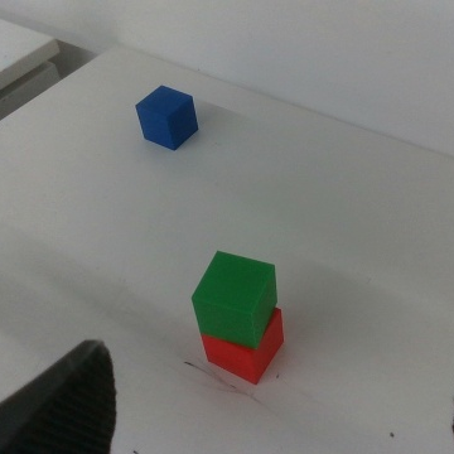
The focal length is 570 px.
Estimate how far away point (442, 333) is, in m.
0.501
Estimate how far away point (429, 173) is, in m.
0.645
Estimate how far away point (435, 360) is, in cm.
48.4
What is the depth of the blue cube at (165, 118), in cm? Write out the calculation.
Actual span ≈ 7.9 cm
Opposite edges: (144, 137), (190, 96)
Span in the image = √((190 - 144)² + (137 - 96)²) = 62 px
Distance = focal length · actual span / span in the image = 570 · 7.9 / 62 = 72.6 cm
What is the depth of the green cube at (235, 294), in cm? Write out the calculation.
Actual span ≈ 6.6 cm
Opposite edges: (222, 338), (246, 258)
Span in the image = √((246 - 222)² + (338 - 258)²) = 84 px
Distance = focal length · actual span / span in the image = 570 · 6.6 / 84 = 44.8 cm
